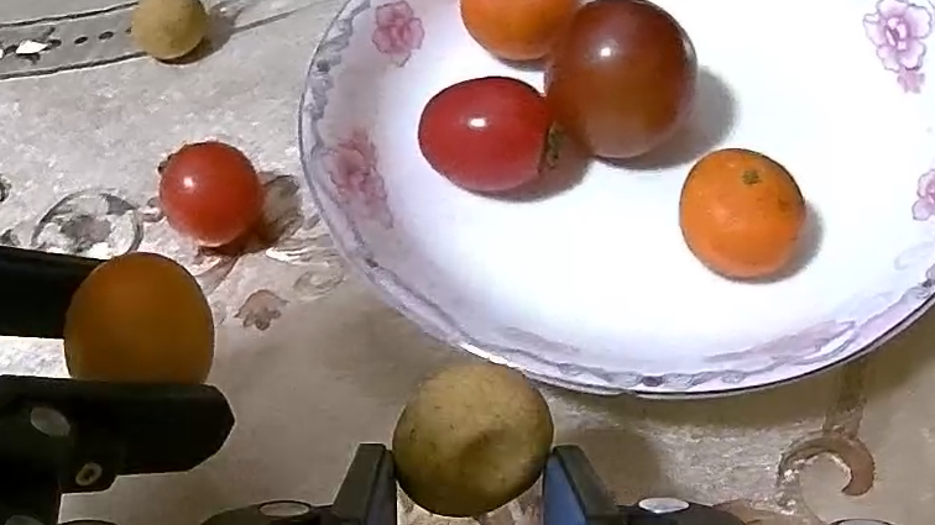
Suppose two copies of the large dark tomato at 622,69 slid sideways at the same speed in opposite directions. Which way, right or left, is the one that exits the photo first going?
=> Right.
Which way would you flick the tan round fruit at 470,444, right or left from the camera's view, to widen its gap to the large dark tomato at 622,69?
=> Left.
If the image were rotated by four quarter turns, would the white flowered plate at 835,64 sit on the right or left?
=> Right.
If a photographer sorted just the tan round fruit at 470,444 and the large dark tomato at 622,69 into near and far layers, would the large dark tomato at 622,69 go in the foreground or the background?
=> The background.
